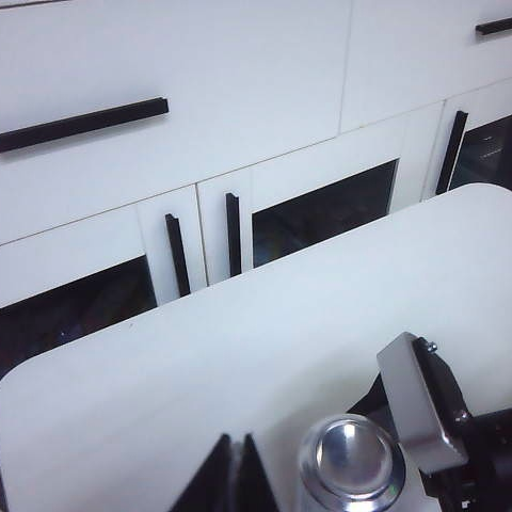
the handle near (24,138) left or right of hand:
Left
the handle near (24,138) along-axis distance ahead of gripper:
30.9 cm
